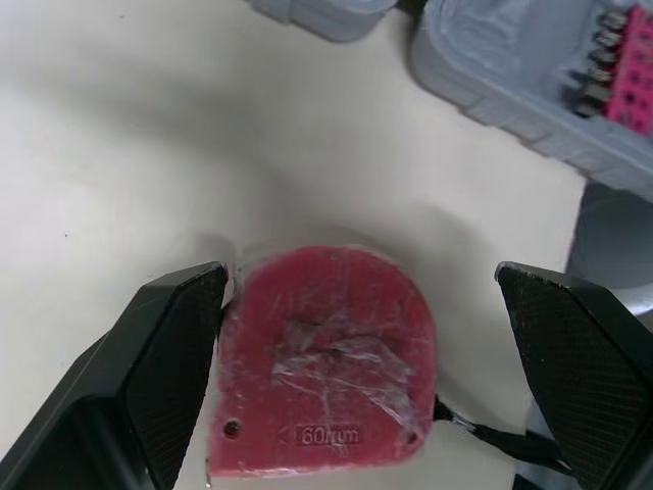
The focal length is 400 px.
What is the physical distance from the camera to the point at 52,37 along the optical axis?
0.108 metres

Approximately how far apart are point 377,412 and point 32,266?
3.63 inches

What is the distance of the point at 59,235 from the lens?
10.3cm

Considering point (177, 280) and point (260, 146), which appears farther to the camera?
point (260, 146)

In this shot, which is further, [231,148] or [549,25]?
[549,25]

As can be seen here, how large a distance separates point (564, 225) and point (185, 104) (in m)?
0.129

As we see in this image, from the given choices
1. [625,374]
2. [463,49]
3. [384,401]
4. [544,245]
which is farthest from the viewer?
[544,245]

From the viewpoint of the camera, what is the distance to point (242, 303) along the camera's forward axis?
0.305ft

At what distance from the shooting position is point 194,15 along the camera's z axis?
0.117 metres

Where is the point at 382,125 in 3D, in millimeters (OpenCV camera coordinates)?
(17, -38, 128)

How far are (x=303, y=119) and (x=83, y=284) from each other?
7.6 centimetres

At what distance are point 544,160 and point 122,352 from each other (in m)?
0.140

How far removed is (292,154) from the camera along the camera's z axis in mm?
120

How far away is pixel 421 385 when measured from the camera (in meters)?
0.096

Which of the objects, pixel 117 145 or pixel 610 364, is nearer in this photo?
pixel 610 364

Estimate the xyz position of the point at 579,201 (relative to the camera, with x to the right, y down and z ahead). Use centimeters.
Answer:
(8.9, -1.6, 14.0)

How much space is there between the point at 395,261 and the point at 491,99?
5.7 centimetres

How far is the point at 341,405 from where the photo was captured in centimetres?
9.0

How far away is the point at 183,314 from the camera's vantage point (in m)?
0.073

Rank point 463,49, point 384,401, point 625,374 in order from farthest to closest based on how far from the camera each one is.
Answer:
1. point 463,49
2. point 384,401
3. point 625,374

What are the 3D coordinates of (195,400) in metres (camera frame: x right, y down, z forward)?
(-0.027, 0.031, 0.081)

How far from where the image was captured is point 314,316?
9.4 cm

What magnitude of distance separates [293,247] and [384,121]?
2.00 inches
